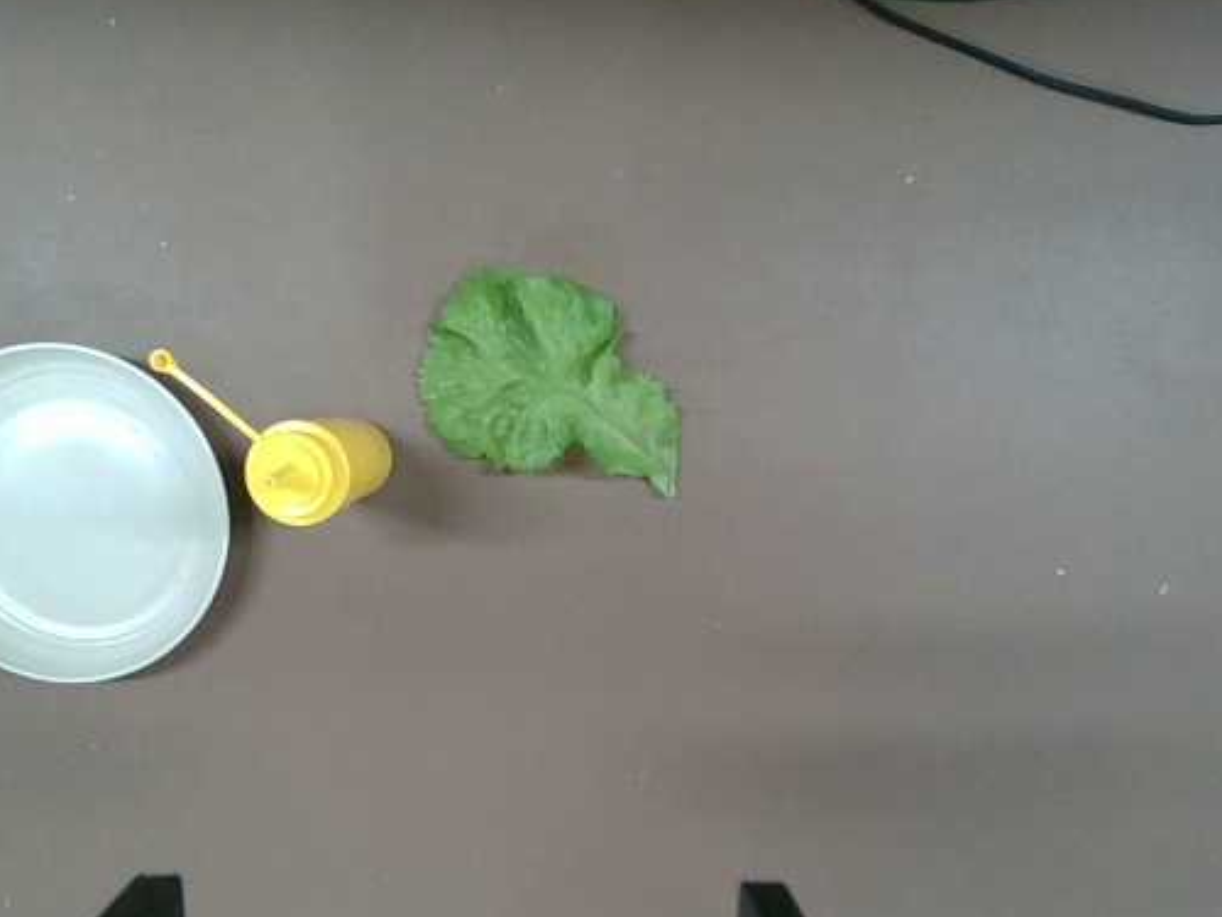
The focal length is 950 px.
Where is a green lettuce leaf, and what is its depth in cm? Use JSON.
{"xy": [521, 382], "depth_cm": 54.8}
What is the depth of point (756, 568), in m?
0.57
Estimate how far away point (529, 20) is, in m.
0.53
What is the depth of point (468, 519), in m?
0.57
